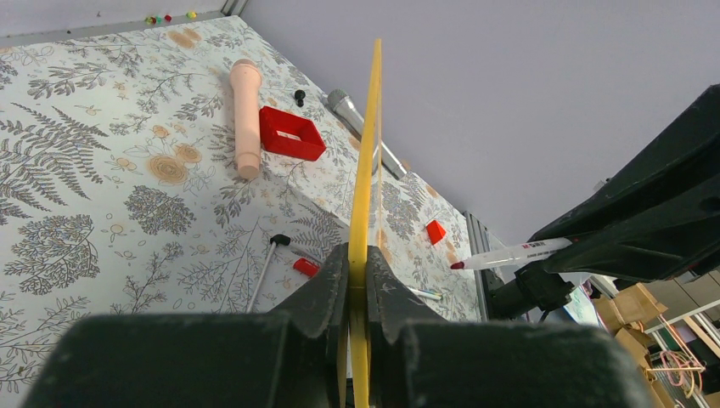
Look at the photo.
Operator: State the distance between the gripper fingertips and the marker seen at [531, 251]. A rough figure will do.
Robot: 10 centimeters
